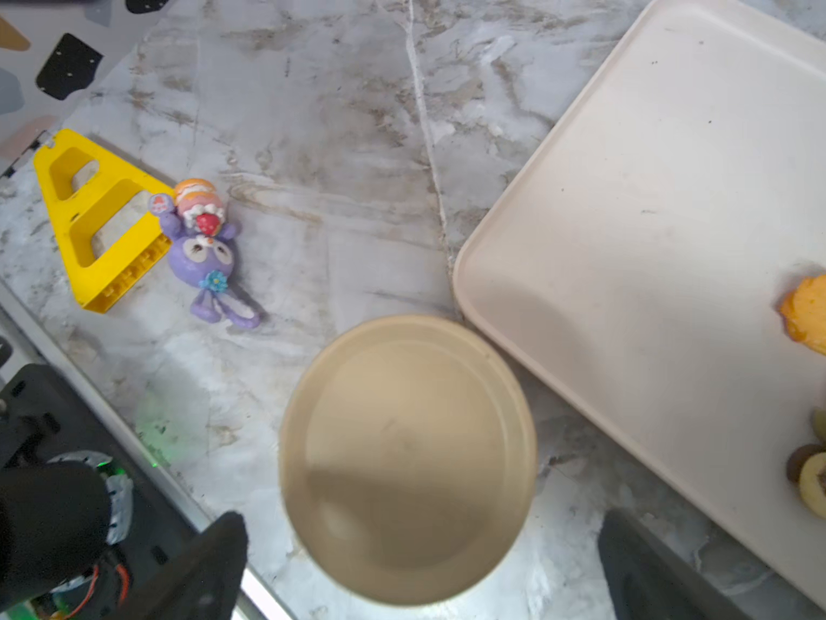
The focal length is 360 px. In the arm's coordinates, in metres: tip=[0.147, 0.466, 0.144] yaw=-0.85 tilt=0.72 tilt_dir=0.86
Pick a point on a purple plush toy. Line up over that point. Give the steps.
Purple plush toy: at (200, 253)
Spot straight below the gripper: (431, 519)
Offset right in the image ~ -0.151 m
Offset up in the image ~ 0.117 m
Image right, in the arm's axes = (cos(yaw), sin(yaw)) = (cos(-0.85), sin(-0.85)) = (0.660, -0.751)
Image up, in the arm's axes = (-sin(yaw), cos(yaw)) = (0.751, 0.660)
Move = offset right * image right + offset up * image up = -0.151 * (0.660, -0.751) + 0.117 * (0.751, 0.660) = (-0.012, 0.191) m
New position = tip + move = (0.147, 0.466) + (-0.012, 0.191) = (0.135, 0.657) m
Distance to move = sqrt((-0.012)**2 + 0.191**2) = 0.191 m
Already lined up (within 0.02 m)? 0.191 >= 0.02, so no
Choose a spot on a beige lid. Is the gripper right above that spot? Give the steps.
Beige lid: at (408, 438)
Spot straight below the gripper: (431, 519)
Offset right in the image ~ -0.007 m
Offset up in the image ~ 0.021 m
Image right, in the arm's axes = (cos(yaw), sin(yaw)) = (cos(-0.85), sin(-0.85)) = (0.660, -0.751)
Image up, in the arm's axes = (-sin(yaw), cos(yaw)) = (0.751, 0.660)
Move = offset right * image right + offset up * image up = -0.007 * (0.660, -0.751) + 0.021 * (0.751, 0.660) = (0.011, 0.019) m
New position = tip + move = (0.147, 0.466) + (0.011, 0.019) = (0.158, 0.485) m
Distance to move = sqrt(0.011**2 + 0.019**2) = 0.022 m
Lined up (within 0.02 m)? 0.022 >= 0.02, so no
